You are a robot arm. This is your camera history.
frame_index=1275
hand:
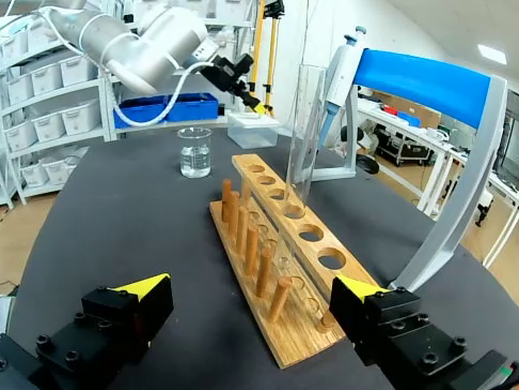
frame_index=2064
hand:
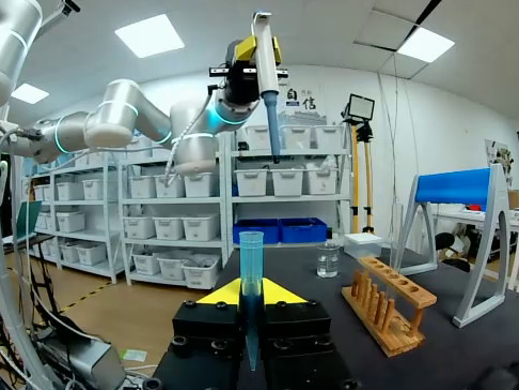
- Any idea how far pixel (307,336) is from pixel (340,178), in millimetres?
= 2461
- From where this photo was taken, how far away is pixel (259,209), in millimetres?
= 2586
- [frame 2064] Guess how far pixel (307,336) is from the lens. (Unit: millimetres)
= 76
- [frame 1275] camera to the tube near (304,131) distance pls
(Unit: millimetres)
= 154
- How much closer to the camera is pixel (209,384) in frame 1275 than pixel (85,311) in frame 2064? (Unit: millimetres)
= 1208
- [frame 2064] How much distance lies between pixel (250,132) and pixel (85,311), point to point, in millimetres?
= 2254
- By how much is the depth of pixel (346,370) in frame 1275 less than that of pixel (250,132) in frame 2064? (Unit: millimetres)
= 1876
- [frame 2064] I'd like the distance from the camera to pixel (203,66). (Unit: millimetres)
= 2532
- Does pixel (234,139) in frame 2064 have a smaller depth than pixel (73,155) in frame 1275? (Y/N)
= N
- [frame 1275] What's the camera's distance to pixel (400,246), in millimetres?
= 289
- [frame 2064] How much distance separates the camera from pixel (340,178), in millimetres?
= 2367
